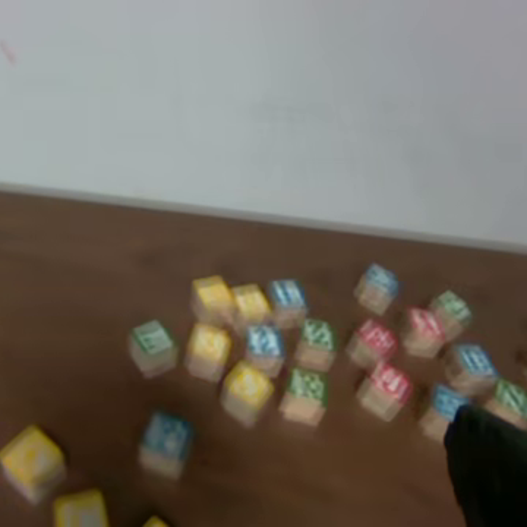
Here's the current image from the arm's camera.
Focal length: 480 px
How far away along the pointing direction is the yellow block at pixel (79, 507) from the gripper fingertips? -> It's 5.3 inches.
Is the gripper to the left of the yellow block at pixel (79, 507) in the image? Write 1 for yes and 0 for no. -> 0
